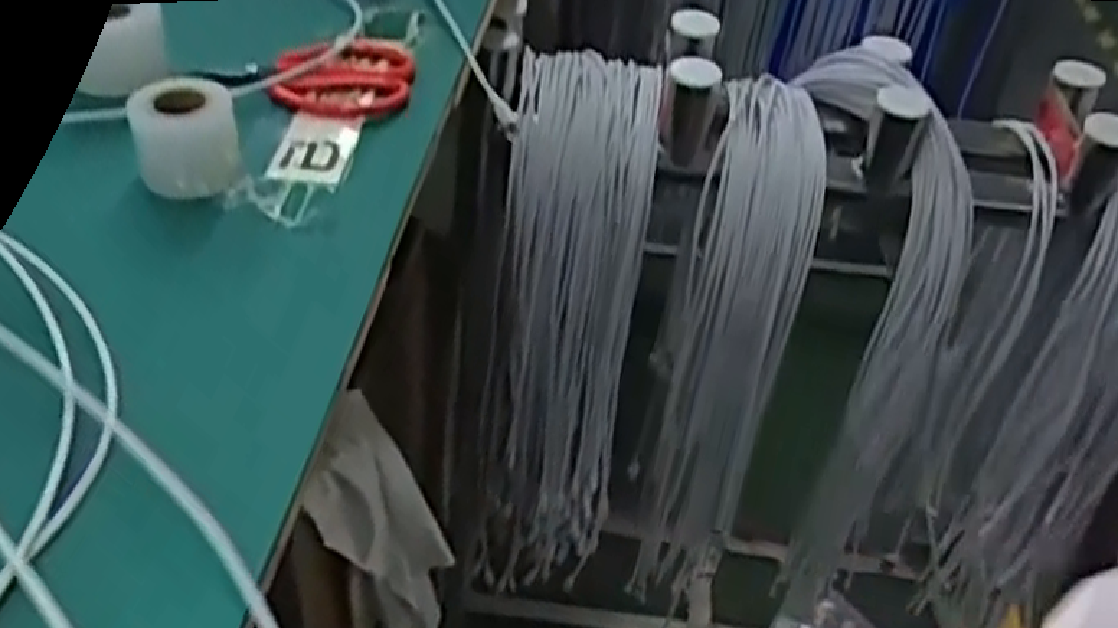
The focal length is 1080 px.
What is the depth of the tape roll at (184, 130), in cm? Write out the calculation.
Endpoints: (183, 76), (183, 200)
True span ≈ 5.9 cm
Span in the image = 200 - 76 = 124 px
Distance = focal length * true span / span in the image = 1080 * 5.9 / 124 = 51.4 cm
